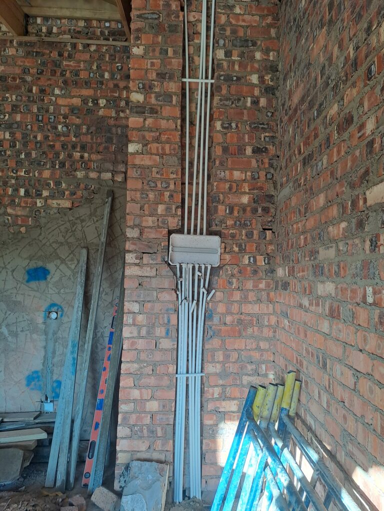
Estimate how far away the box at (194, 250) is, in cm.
268.2
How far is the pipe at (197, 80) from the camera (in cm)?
271.9
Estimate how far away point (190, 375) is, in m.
2.61
